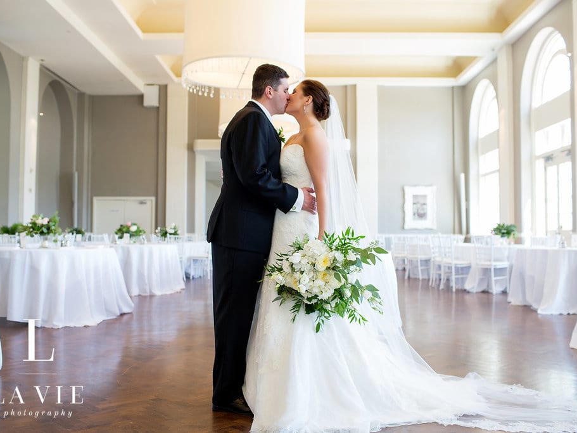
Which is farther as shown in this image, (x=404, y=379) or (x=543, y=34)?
(x=543, y=34)

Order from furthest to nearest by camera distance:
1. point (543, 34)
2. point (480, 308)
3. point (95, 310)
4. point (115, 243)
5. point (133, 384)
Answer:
point (543, 34)
point (115, 243)
point (480, 308)
point (95, 310)
point (133, 384)

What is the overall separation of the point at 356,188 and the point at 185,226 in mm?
11852

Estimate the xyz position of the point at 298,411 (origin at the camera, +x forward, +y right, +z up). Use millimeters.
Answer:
(2398, 44, -900)

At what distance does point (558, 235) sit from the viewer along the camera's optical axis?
7853 millimetres

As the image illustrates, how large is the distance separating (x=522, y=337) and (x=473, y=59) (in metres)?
10.5

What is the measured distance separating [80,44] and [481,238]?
31.9ft

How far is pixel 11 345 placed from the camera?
4.50 metres

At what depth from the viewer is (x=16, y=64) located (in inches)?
426

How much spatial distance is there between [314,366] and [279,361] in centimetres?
17

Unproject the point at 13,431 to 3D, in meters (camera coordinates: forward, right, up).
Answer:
(2.49, -1.32, -1.03)

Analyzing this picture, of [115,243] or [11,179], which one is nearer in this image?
[115,243]

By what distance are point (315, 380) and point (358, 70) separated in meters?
13.2

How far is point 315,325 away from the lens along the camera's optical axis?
103 inches

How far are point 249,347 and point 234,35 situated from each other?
2814 mm

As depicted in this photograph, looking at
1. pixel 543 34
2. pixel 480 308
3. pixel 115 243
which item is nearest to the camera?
pixel 480 308

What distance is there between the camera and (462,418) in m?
2.65

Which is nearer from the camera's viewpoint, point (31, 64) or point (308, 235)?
point (308, 235)

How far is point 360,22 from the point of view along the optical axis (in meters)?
11.6

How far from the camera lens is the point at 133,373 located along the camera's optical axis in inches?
141

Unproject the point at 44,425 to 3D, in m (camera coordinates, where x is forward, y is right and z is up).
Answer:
(2.57, -1.21, -1.03)

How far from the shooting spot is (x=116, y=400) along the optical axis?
9.74ft

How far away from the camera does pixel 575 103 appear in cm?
893
